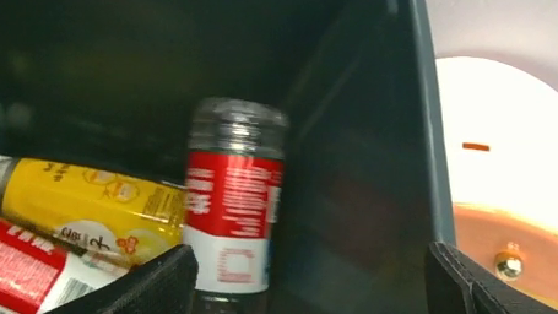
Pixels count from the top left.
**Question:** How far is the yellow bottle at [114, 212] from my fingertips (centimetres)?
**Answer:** 28.0

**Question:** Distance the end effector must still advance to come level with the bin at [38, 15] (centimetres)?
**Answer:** 23.8

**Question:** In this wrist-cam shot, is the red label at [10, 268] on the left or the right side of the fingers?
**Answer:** left

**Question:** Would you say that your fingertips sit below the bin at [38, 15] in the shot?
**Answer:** yes

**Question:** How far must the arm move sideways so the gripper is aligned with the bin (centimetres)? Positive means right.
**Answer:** -19.0

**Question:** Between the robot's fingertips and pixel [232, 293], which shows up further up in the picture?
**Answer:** the robot's fingertips

